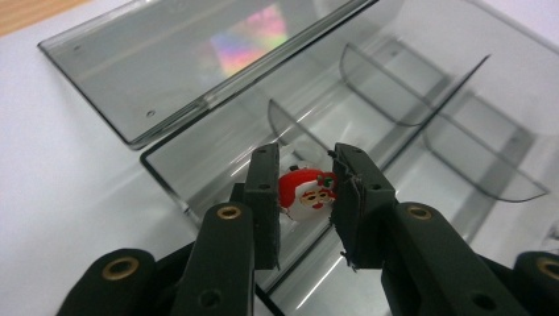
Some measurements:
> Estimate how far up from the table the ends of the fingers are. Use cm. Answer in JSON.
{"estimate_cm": 3.0}
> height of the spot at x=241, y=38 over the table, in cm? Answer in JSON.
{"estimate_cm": 0.0}
